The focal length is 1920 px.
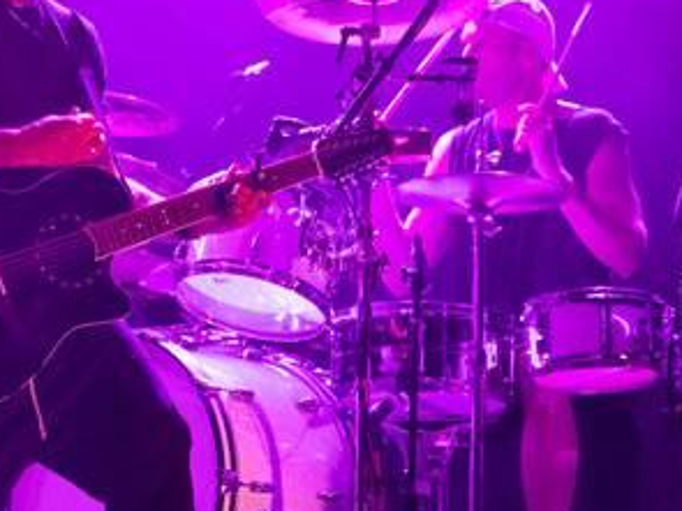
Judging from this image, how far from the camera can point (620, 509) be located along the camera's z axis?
6.67 m

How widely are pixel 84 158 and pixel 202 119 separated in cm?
348

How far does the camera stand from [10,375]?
4.18 m

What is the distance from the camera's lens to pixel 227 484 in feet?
17.7

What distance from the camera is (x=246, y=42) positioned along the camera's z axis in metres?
7.74

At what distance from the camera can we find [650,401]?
688 cm

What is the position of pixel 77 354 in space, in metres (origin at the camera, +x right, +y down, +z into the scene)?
(-0.57, 0.22, 4.25)

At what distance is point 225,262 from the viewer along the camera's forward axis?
5.84 m

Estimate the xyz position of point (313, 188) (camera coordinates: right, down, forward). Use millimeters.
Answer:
(-91, -223, 6420)

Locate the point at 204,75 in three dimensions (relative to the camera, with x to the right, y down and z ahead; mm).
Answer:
(-543, -721, 7724)

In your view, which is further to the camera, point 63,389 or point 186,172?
point 186,172

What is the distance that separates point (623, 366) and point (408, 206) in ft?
5.49

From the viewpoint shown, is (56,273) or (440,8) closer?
(56,273)

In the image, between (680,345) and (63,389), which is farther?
(680,345)

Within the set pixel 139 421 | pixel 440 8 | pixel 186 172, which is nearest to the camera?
pixel 139 421

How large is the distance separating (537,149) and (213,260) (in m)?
1.20

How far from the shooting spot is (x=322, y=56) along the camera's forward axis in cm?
796

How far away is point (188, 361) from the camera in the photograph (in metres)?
5.59

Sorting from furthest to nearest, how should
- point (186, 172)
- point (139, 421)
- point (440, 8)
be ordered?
point (186, 172), point (440, 8), point (139, 421)

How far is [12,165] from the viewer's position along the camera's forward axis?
4.17m

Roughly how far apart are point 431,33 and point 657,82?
1.72 m

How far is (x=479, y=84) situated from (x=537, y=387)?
1.11m

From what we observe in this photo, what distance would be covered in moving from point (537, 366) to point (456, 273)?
4.16ft
